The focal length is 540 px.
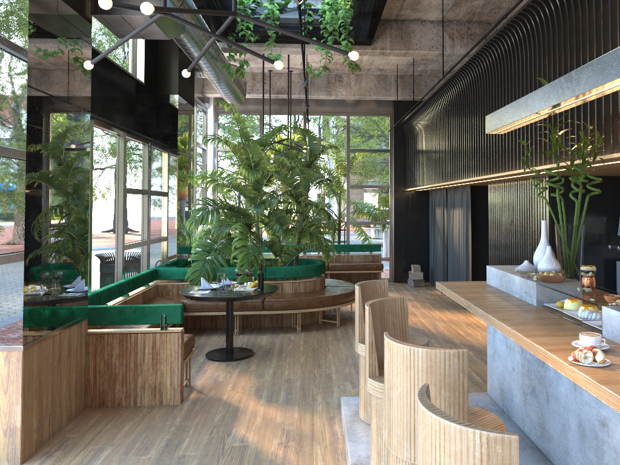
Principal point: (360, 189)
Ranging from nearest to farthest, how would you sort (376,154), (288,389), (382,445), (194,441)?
(382,445) → (194,441) → (288,389) → (376,154)

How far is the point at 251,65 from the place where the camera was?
10.5 meters

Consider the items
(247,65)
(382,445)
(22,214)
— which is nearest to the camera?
(382,445)

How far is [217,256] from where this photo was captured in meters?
7.55

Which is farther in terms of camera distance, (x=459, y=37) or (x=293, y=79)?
(x=293, y=79)

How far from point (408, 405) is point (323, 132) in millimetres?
10083

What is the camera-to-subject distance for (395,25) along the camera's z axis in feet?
26.0

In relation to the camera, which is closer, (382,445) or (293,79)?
(382,445)

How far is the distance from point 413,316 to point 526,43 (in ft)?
15.0

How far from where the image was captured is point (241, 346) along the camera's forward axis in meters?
6.50

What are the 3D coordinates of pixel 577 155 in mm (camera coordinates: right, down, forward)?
(1516, -240, 3774)

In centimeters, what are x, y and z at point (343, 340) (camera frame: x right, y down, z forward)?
(-22, 191, 678)

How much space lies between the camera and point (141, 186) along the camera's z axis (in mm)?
7372

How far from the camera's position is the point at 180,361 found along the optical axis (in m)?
4.62

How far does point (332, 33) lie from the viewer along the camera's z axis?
7486 mm

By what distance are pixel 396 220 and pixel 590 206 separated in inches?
246

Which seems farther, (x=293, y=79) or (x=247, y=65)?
(x=293, y=79)

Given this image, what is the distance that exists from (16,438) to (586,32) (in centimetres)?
493

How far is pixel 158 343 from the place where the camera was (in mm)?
4607

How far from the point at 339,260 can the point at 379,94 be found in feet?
12.1

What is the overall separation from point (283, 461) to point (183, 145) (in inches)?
212

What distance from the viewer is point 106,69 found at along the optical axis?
5.74 meters

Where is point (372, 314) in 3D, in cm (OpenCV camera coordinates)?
(7, 76, 326)
